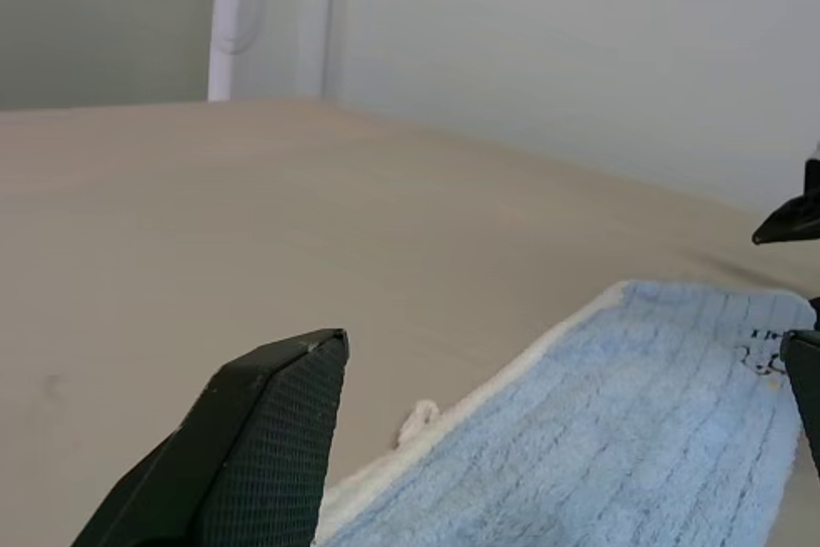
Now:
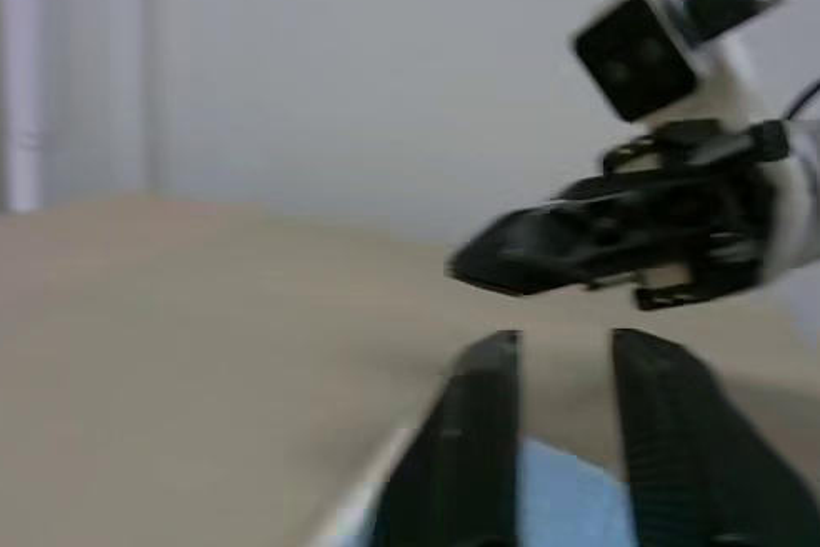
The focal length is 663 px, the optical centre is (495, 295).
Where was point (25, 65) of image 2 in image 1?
out of view
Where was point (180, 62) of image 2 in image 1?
out of view
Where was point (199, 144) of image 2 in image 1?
[371, 57]
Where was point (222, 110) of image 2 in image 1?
[396, 26]
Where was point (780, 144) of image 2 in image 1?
moved
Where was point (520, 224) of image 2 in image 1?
moved
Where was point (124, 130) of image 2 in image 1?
[307, 39]
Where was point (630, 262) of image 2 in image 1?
moved
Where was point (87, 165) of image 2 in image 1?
[272, 70]
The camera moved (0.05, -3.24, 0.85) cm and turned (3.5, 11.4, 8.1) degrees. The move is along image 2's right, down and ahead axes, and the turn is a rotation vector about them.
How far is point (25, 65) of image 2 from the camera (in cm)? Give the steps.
Match in image 1: out of view, so can't triangulate
Depth ~ 74.4 cm
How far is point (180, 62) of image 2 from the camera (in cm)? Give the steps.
Match in image 1: out of view, so can't triangulate
Depth ~ 76.8 cm
